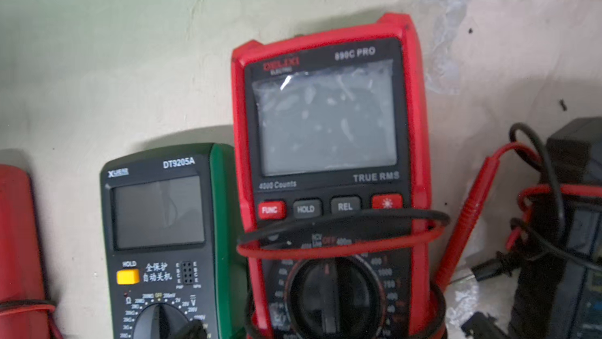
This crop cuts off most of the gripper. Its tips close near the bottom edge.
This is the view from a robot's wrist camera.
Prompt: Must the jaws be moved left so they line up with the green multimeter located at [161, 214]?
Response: yes

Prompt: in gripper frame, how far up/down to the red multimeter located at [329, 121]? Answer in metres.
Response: up 0.059

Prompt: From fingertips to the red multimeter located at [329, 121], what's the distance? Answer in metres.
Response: 0.074

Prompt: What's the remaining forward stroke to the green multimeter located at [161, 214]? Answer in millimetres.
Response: 68

